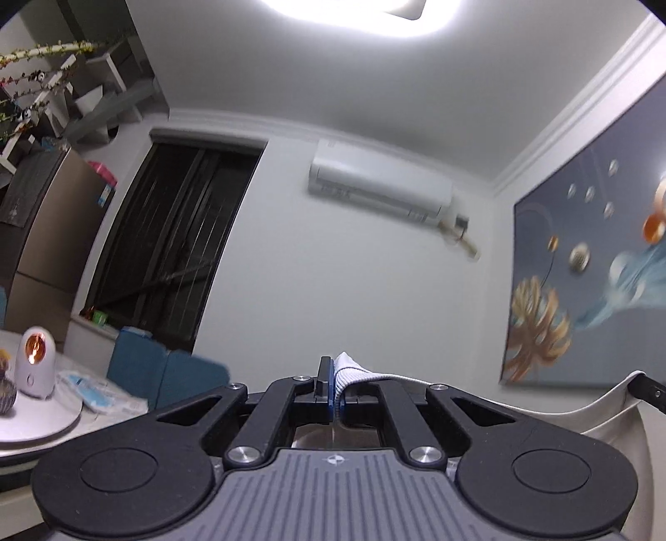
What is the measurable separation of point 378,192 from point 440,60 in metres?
0.80

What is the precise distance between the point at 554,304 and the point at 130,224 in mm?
2443

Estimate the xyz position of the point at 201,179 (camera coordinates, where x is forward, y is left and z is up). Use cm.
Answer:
(182.3, 88.8, 73.0)

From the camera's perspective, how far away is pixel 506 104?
1.17m

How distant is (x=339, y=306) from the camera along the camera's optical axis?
1.65 m

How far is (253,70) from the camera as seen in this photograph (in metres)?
1.36

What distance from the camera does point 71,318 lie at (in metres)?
1.46

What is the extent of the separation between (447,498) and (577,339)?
121.1cm

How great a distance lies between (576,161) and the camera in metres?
0.99

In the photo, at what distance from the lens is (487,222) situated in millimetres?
1805

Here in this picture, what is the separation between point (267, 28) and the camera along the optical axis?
1.05 meters

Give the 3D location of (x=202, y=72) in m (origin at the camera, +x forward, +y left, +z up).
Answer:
(1.373, 0.788, 1.291)

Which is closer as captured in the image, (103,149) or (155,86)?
(155,86)

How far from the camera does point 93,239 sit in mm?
1585

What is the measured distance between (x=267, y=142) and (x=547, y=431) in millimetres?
2062

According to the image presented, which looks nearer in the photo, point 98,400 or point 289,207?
point 98,400

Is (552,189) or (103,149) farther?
(103,149)
